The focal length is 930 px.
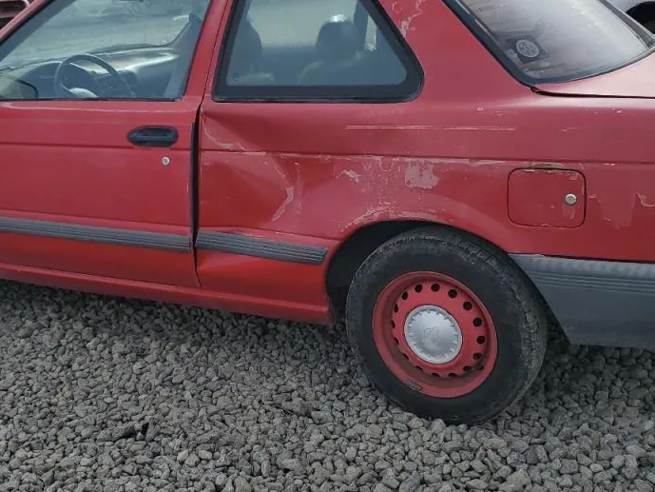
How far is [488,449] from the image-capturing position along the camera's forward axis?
119 inches

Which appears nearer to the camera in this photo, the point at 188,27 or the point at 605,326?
the point at 605,326

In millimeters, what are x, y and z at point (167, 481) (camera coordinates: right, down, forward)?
(-510, 749, 2981)

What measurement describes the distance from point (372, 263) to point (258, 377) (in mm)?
809

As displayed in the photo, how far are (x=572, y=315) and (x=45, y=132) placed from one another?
211 cm

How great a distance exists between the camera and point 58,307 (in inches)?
172

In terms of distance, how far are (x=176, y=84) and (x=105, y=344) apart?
1.23 metres

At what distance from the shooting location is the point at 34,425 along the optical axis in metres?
3.36

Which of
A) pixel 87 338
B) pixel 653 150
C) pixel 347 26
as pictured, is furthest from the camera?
pixel 87 338

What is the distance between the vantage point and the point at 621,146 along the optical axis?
2.62 metres

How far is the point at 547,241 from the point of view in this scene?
9.14 feet

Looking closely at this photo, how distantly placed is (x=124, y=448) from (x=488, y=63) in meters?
1.76

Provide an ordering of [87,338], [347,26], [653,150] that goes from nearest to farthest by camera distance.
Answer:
1. [653,150]
2. [347,26]
3. [87,338]

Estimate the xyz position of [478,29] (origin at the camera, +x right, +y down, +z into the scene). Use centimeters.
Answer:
(48, -68, 291)

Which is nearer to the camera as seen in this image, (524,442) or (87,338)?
(524,442)

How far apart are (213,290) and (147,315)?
0.84m

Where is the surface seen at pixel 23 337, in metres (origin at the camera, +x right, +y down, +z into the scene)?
(-1.34, 0.40, 4.07)

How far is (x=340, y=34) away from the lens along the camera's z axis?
3.12 metres

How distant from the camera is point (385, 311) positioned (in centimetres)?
314

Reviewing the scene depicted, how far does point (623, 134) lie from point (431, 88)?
61 centimetres

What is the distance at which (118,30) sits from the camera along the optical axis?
3765 millimetres

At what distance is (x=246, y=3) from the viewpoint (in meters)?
3.32

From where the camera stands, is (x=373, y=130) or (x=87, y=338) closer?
(x=373, y=130)
